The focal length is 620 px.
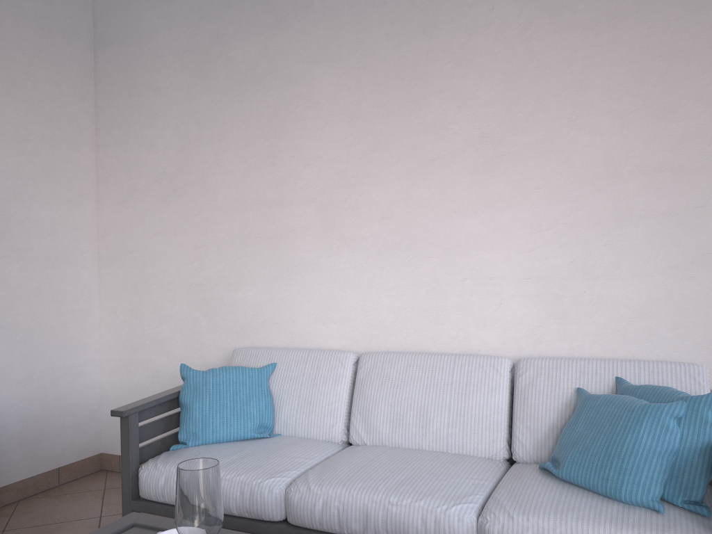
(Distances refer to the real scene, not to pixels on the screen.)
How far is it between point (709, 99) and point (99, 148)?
3093 mm

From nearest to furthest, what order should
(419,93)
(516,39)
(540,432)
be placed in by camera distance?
(540,432), (516,39), (419,93)

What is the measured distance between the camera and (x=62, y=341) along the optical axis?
11.0ft

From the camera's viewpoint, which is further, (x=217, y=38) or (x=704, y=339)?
(x=217, y=38)

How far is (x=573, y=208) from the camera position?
2.47 metres

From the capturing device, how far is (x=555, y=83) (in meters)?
2.50

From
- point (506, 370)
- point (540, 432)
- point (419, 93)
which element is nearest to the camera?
point (540, 432)

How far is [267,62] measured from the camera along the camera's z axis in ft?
10.2

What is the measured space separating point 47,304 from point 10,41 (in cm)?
136

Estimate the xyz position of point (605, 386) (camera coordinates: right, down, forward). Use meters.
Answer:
(0.89, 0.43, 2.20)

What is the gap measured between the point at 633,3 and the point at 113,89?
8.93 feet

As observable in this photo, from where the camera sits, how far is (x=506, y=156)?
2587 mm

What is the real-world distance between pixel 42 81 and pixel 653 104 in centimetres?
299

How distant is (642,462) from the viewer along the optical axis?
1.80 meters

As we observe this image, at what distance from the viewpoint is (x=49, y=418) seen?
3275 millimetres

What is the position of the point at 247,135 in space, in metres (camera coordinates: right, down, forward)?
(-0.56, -0.67, 3.15)

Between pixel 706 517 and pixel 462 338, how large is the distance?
115 centimetres

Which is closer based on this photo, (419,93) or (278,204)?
(419,93)

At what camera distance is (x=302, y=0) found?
118 inches

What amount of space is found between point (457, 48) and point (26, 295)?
245cm

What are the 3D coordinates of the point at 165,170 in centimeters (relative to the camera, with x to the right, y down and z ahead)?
(-104, -53, 338)

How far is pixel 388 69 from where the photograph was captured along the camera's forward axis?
2.81 metres

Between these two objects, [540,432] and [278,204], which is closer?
[540,432]
